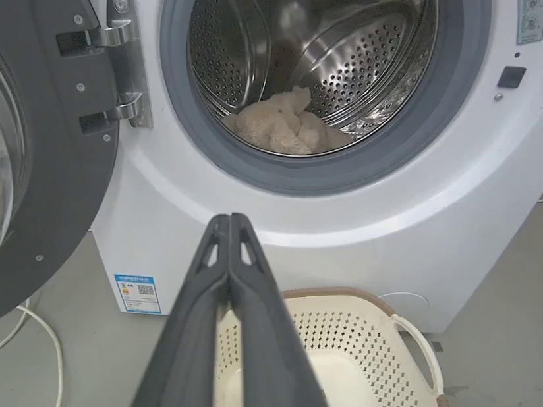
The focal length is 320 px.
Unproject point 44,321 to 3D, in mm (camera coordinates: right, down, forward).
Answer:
(-452, 237, 586)

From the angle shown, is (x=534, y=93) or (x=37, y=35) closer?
(x=37, y=35)

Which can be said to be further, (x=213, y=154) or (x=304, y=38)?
(x=304, y=38)

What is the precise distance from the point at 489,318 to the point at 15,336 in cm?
95.4

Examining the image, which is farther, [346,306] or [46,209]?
[346,306]

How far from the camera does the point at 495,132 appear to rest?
39.8 cm

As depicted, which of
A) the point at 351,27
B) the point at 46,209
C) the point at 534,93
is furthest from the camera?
the point at 351,27

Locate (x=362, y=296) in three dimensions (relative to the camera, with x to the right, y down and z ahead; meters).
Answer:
(0.141, 0.148, 0.525)

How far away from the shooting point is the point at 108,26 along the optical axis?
313 millimetres

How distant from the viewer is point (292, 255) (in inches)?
19.48

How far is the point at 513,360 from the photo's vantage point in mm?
624

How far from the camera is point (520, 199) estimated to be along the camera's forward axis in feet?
1.421

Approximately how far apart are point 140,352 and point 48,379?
158 mm

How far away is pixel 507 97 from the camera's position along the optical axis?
1.228 ft

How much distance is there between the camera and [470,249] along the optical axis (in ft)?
1.600

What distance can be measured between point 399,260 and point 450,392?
0.271 meters

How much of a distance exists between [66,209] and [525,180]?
21.32 inches

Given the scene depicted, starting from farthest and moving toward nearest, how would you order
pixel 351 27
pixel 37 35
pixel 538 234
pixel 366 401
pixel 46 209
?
1. pixel 538 234
2. pixel 351 27
3. pixel 366 401
4. pixel 46 209
5. pixel 37 35

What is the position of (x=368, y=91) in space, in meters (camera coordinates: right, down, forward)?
(0.214, -0.254, 0.752)

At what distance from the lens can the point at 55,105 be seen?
0.899 ft

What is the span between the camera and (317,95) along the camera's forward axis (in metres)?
0.757

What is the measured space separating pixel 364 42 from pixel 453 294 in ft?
1.710

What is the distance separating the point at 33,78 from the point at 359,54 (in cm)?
63.9
